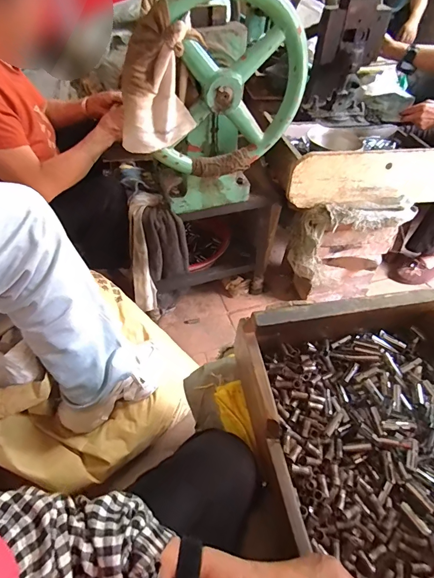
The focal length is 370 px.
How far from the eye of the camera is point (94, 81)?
137.2cm

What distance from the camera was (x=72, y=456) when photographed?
2.258ft

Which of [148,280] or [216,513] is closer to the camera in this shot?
[216,513]

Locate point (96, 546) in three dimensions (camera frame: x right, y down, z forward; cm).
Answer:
(-10.9, 23.1, 34.1)

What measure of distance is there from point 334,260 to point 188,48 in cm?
71.0

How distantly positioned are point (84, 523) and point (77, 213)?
696 mm

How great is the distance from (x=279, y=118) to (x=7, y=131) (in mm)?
565

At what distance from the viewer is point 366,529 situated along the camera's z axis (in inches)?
18.45

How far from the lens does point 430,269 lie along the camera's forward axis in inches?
50.25

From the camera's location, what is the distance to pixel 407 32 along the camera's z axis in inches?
76.91

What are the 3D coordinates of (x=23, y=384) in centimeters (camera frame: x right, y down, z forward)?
(-31.6, 15.4, 59.7)

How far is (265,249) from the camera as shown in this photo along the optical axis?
1161mm

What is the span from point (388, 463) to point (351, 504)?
7.1 centimetres

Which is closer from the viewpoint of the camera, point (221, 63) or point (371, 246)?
point (221, 63)

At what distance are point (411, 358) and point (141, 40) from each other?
0.647 m

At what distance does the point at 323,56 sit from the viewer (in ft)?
3.640

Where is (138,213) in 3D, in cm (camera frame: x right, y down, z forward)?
(-19.3, -18.7, 88.4)

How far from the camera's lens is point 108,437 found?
28.24 inches

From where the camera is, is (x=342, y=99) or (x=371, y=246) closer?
(x=371, y=246)

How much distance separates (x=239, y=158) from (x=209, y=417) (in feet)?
1.721

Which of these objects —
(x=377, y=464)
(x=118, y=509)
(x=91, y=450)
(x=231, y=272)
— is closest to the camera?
(x=118, y=509)

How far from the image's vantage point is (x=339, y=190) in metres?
0.942

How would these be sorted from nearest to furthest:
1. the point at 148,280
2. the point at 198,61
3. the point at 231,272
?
the point at 198,61 → the point at 148,280 → the point at 231,272
